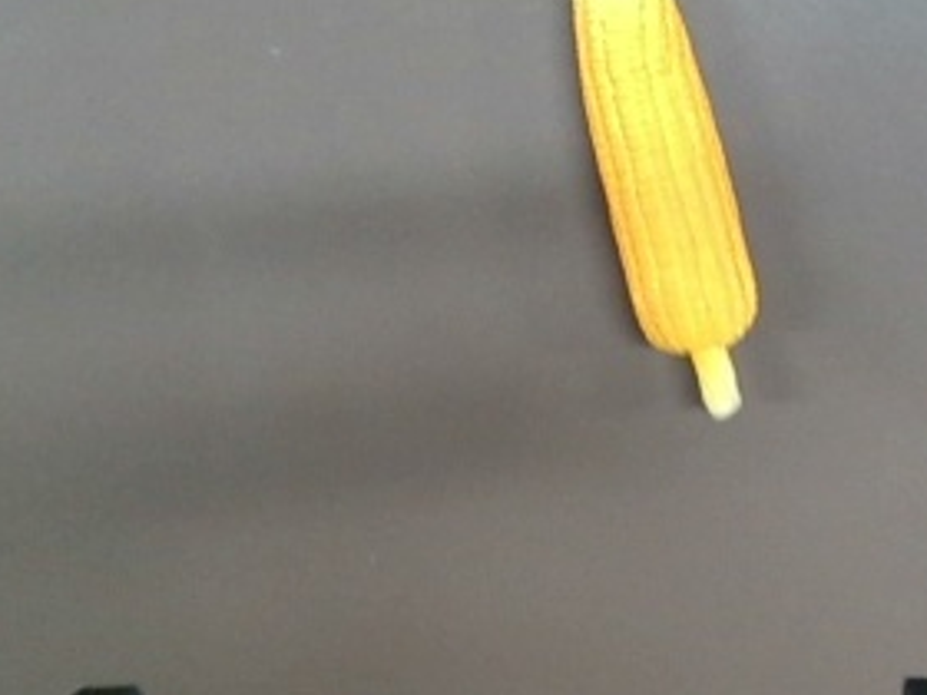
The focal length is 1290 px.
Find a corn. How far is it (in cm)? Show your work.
Position in the image: (647, 104)
Endpoints: (601, 167), (720, 138)
Size in the image = √((720 − 601)² + (167 − 138)²) = 122 px
Real size ≈ 4.6 cm
Depth = focal length × real size ÷ size in the image = 1290 × 4.6 ÷ 122 = 48.6 cm
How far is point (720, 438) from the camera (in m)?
0.534
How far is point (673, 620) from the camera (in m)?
0.546
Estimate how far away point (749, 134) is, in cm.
51.5
